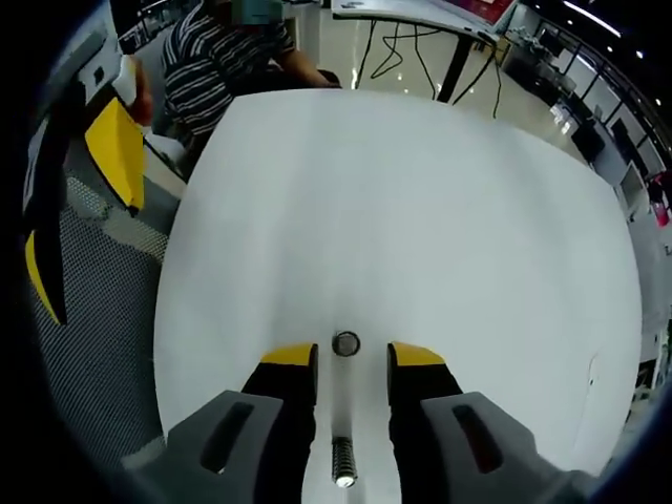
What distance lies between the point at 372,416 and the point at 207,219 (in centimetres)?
23.4

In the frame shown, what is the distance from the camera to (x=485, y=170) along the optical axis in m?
0.238

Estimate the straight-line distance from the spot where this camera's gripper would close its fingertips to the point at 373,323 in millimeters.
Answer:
45

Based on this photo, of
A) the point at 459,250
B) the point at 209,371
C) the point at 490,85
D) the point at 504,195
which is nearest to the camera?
the point at 209,371

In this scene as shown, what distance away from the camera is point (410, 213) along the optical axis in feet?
0.672

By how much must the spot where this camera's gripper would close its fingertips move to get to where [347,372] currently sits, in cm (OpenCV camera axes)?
(-0.2, 3.3, 2.6)

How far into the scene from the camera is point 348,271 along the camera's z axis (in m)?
0.182

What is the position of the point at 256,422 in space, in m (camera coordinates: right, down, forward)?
(-0.026, 0.052, 0.048)

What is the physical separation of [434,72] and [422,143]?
7.576 ft

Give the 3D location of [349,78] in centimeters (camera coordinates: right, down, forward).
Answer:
(3.5, -141.8, 145.1)

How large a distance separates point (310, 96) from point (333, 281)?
0.275 m

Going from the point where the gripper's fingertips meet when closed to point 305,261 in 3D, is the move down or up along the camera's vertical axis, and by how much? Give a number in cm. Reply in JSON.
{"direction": "up", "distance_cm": 5.1}

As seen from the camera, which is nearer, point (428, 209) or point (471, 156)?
point (428, 209)

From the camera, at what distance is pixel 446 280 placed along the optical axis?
18.2 centimetres

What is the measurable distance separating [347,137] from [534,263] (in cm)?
27.3

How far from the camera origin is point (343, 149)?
0.758ft

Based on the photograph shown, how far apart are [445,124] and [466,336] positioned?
0.927 ft

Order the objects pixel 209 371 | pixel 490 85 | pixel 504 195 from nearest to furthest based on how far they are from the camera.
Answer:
1. pixel 209 371
2. pixel 504 195
3. pixel 490 85

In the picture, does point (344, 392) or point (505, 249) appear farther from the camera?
point (505, 249)

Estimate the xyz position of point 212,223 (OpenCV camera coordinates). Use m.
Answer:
(-0.131, -0.026, 0.192)

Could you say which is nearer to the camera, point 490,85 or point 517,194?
point 517,194

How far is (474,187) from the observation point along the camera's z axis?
0.737 feet

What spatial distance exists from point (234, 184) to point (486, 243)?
273 mm

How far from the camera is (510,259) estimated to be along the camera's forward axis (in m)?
0.193

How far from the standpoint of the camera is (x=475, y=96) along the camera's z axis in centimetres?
157.2

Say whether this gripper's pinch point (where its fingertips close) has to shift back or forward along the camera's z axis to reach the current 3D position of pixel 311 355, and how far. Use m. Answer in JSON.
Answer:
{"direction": "back", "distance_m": 0.032}

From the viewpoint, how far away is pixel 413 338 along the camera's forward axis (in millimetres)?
163
